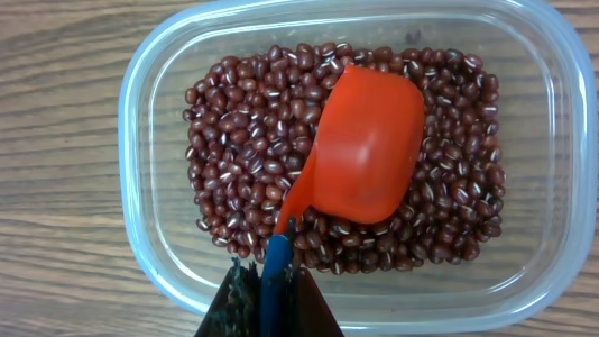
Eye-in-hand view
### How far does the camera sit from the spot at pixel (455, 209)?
152 millimetres

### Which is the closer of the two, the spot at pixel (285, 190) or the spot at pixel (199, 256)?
the spot at pixel (285, 190)

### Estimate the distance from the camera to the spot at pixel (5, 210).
218 millimetres

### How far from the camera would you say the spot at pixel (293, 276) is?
86 millimetres

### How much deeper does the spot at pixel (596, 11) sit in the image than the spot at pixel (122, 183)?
48 millimetres

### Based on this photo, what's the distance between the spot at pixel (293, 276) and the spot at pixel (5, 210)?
226 millimetres

